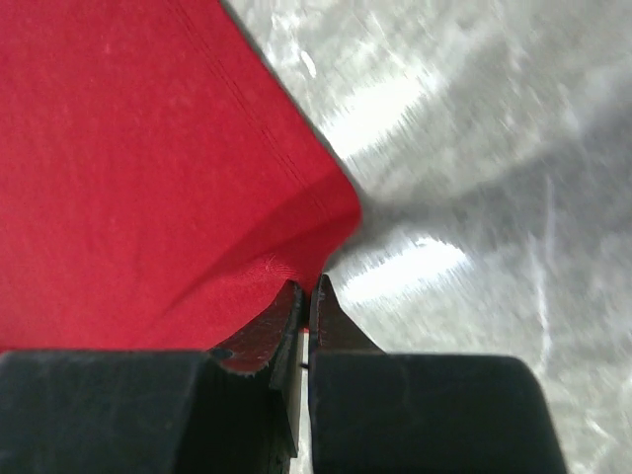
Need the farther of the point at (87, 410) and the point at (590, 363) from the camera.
the point at (590, 363)
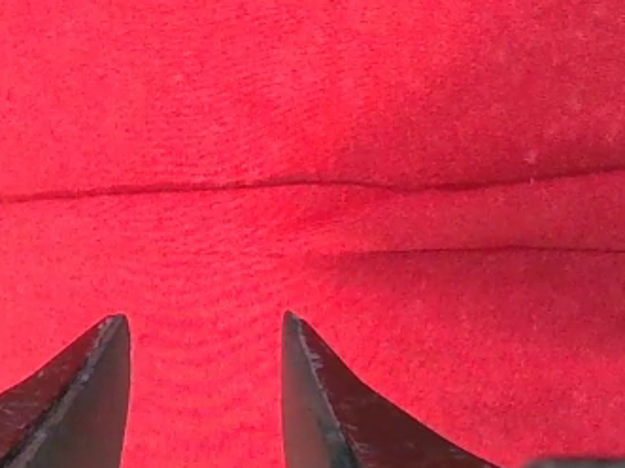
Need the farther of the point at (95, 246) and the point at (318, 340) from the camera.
the point at (95, 246)
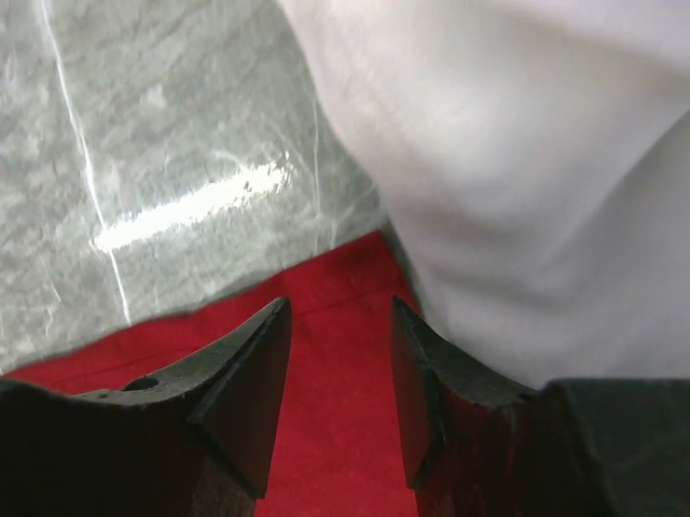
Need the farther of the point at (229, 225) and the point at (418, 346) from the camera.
the point at (229, 225)
